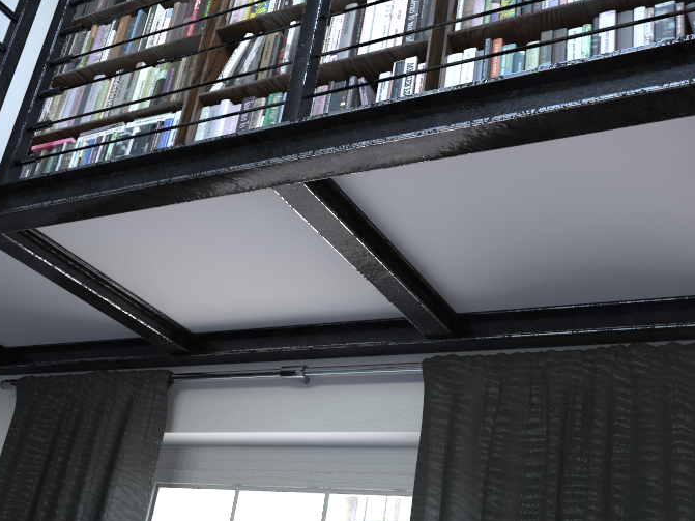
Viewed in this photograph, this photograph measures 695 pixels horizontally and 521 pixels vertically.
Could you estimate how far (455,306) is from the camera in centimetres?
240

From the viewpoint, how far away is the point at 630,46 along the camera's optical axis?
92.9 inches

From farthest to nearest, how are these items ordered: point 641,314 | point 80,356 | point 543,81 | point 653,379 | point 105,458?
1. point 80,356
2. point 105,458
3. point 641,314
4. point 653,379
5. point 543,81

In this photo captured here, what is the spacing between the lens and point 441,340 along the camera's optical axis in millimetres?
2421

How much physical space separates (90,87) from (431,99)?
2184 mm

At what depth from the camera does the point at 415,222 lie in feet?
6.68

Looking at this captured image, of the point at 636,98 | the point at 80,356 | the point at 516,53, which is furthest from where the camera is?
the point at 80,356

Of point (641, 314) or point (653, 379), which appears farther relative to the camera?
point (641, 314)

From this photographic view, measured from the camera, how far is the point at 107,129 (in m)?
3.27

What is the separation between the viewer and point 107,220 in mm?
2243

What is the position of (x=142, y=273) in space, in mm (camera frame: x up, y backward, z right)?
(-37, -2509, -566)

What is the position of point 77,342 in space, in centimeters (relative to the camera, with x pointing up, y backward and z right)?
(-28, -311, -93)

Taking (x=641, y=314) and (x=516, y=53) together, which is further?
(x=516, y=53)

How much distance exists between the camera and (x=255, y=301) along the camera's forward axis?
2.57 m

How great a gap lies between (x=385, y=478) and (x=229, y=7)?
175 centimetres

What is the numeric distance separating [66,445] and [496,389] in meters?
1.41

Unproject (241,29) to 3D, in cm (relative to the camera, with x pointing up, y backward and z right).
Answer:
(80, -317, -37)

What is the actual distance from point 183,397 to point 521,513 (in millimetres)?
1200

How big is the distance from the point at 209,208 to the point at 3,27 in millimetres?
1915

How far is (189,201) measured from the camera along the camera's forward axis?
194 cm

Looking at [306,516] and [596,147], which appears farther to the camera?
[306,516]

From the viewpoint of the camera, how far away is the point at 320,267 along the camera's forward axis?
2.31 metres

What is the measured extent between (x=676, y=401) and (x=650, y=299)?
0.26 m
